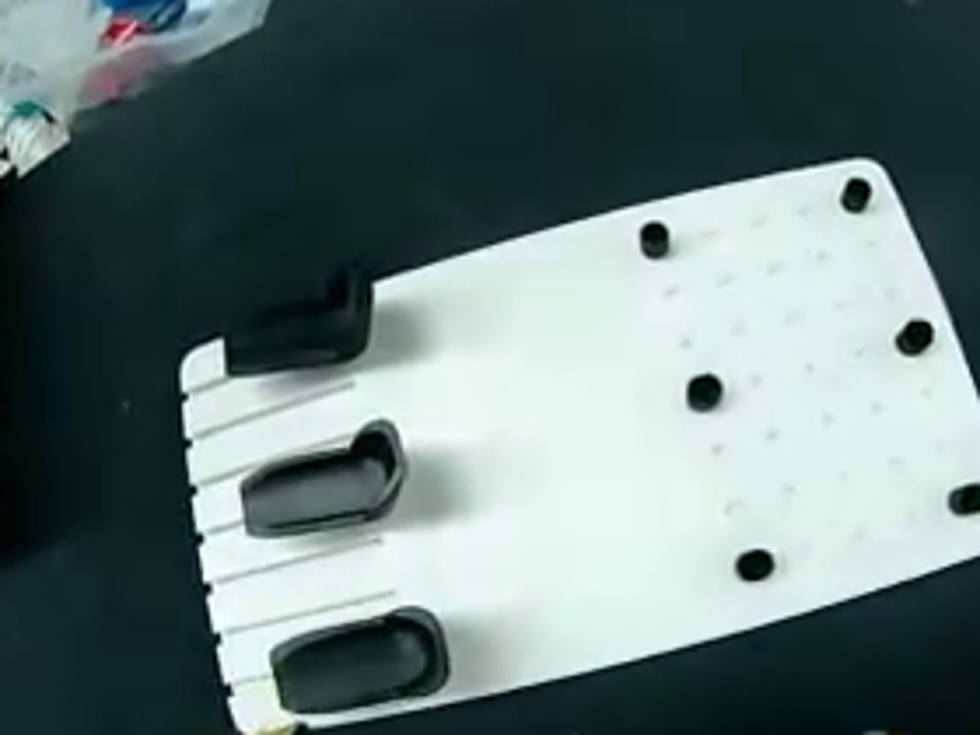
Query: Tell me if the white board is wider than 10 inches.
Result: No
